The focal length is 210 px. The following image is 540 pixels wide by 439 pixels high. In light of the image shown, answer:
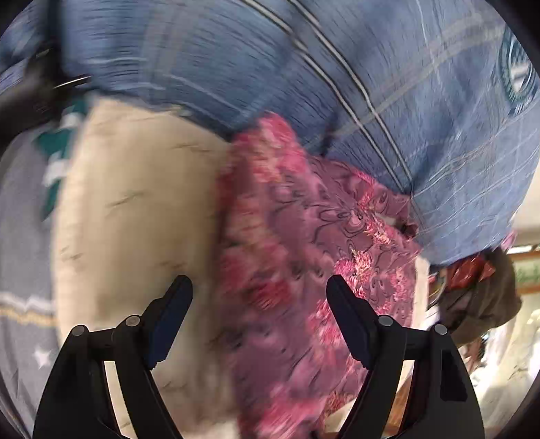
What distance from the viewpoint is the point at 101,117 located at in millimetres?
95

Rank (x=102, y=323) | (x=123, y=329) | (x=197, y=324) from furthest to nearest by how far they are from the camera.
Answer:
1. (x=197, y=324)
2. (x=102, y=323)
3. (x=123, y=329)

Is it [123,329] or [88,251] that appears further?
[88,251]

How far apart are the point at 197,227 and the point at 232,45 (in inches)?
4.85

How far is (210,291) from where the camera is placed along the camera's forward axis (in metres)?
0.130

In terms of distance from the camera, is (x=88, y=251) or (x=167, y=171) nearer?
(x=88, y=251)

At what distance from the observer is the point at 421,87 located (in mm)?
121

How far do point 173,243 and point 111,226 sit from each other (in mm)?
42

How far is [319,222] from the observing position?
157 mm

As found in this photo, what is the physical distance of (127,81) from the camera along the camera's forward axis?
0.334 ft

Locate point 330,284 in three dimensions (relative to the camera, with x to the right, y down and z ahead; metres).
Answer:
(0.032, 0.034, 0.104)

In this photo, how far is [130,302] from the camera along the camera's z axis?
0.326ft

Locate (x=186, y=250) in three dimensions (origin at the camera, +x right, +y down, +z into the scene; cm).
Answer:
(-5.3, 1.9, 12.6)

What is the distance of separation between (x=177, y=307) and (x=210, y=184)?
0.284ft

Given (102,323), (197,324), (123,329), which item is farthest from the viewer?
(197,324)

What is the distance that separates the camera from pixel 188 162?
0.135 m

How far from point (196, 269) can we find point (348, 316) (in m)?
0.095

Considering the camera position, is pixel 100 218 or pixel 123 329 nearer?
pixel 123 329

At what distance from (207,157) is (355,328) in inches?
5.51

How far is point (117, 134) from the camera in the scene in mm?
104

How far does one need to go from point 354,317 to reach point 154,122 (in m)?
0.164

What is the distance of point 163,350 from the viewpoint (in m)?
0.064

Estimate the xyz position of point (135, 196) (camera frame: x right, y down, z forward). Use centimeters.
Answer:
(-8.3, -1.5, 11.1)
